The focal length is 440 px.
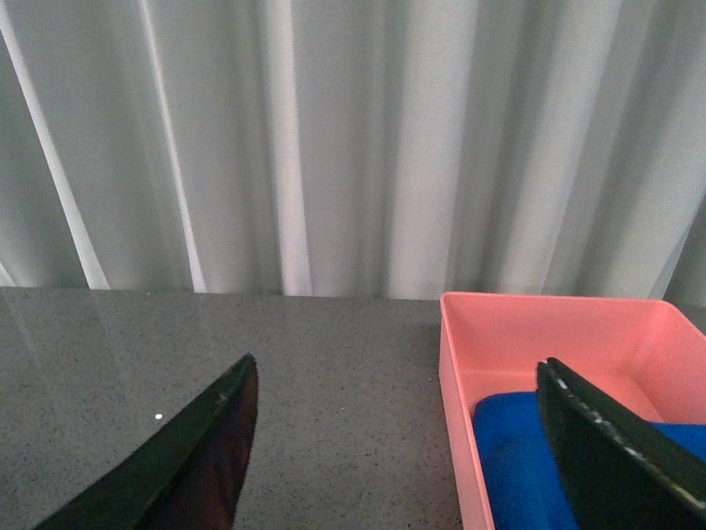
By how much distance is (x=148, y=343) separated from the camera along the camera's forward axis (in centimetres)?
56.0

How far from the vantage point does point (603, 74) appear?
48.7 cm

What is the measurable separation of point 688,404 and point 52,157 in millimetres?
777

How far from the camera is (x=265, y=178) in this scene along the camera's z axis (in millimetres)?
606

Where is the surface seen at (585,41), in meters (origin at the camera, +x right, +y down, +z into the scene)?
(0.251, -0.248, 0.470)

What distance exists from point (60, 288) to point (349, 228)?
18.14 inches

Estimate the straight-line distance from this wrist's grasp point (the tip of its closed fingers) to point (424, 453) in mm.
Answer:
360

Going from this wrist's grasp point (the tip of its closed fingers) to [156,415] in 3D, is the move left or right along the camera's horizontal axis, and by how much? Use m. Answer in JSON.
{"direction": "left", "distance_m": 0.215}

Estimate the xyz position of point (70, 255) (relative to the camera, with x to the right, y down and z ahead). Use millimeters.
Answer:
(-430, -22, 661)

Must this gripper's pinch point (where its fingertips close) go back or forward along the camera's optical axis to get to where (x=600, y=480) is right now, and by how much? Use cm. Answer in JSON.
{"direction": "back", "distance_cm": 2.2}

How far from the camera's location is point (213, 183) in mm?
583

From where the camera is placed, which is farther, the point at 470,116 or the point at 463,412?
the point at 470,116

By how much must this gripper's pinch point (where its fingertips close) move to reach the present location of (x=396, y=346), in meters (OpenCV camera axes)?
(0.047, 0.074, 0.461)

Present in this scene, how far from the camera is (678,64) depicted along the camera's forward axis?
492 millimetres

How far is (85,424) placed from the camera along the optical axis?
44.8 centimetres

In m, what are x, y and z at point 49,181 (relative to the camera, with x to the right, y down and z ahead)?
(-0.426, -0.124, 0.609)

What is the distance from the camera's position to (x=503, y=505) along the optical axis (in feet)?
1.101

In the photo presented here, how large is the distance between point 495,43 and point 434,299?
34.7cm

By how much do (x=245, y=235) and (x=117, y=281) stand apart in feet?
0.697

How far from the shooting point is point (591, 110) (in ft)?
1.659

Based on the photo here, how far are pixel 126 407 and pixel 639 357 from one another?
0.580m

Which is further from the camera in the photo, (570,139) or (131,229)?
(131,229)

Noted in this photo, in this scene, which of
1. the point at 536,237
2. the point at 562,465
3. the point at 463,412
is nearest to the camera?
the point at 562,465

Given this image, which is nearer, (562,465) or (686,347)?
(562,465)

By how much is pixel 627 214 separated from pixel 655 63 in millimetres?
188

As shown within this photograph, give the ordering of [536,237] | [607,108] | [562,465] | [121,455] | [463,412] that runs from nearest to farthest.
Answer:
[562,465], [463,412], [121,455], [607,108], [536,237]

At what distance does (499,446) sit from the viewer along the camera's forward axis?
392mm
